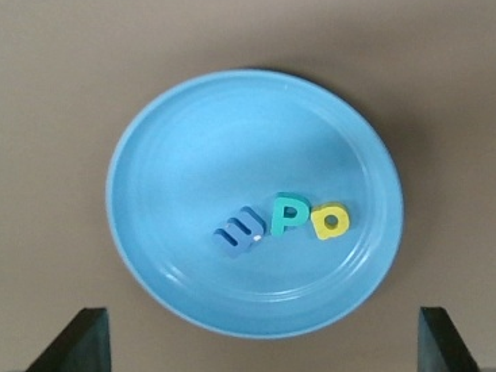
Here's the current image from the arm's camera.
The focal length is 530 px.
(1) The blue plate seen at column 233, row 138, left or right of the fingertips, and how much? In cm, please. Answer in JSON. Count right as positive.
Solution: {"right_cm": -3.4}
(2) Along the line the hand is pointing, how far ahead of the fingertips does the blue plate seen at column 233, row 138 lie? In cm, please. Answer in JSON.
Solution: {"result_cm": 19.4}
